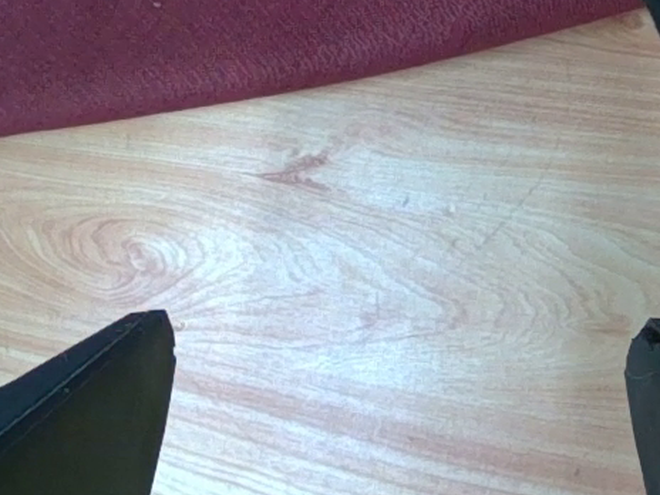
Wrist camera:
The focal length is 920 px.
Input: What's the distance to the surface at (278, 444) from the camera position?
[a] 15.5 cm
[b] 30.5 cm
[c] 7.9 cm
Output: b
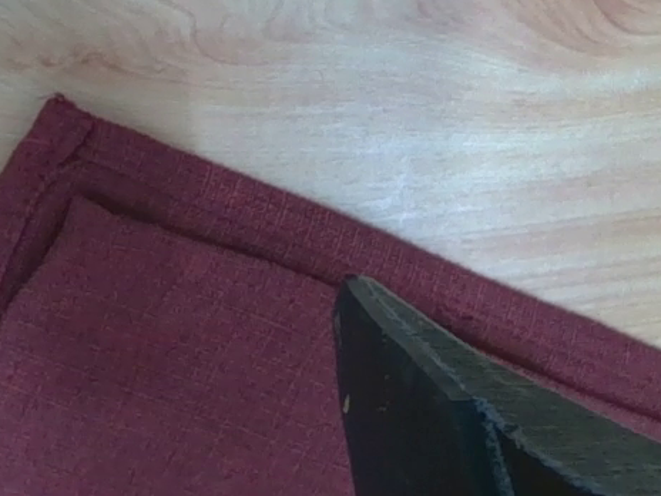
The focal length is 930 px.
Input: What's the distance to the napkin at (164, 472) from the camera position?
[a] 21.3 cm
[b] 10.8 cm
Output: a
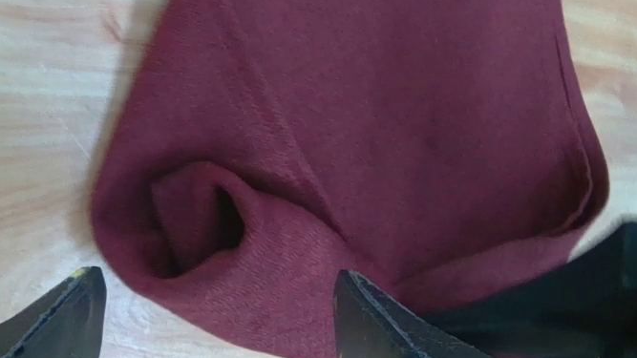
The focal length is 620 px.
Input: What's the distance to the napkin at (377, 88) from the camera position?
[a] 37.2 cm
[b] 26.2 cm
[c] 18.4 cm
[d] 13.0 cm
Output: b
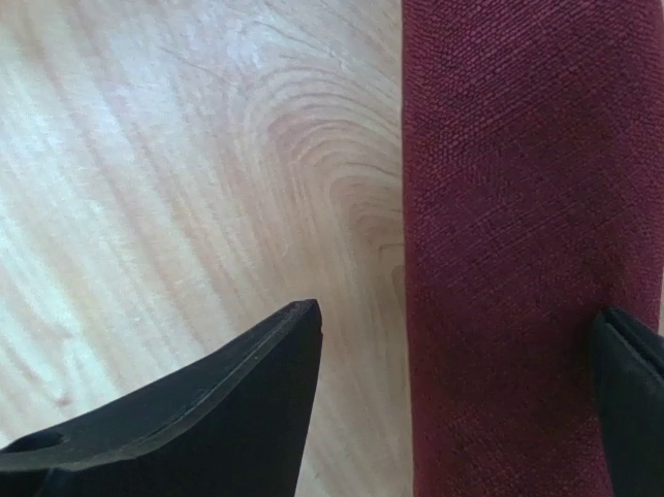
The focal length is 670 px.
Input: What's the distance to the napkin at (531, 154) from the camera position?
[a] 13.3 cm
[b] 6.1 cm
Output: a
